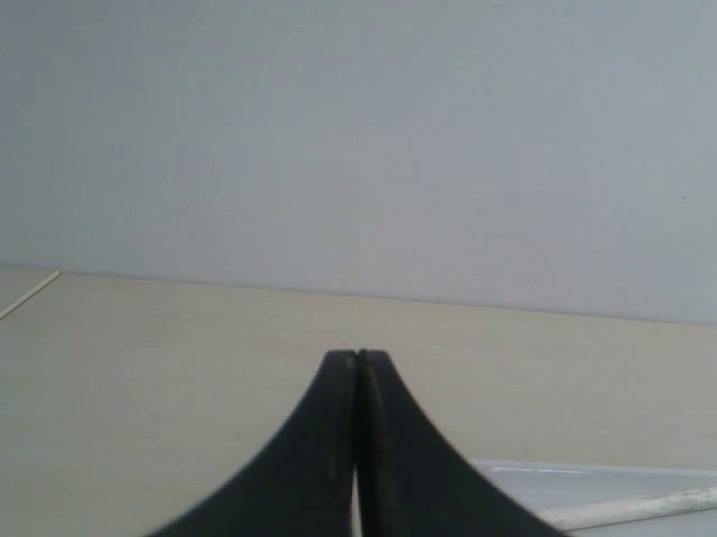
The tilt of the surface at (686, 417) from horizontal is 0°.
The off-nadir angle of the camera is 68°.
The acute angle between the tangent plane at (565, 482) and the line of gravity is 71°.
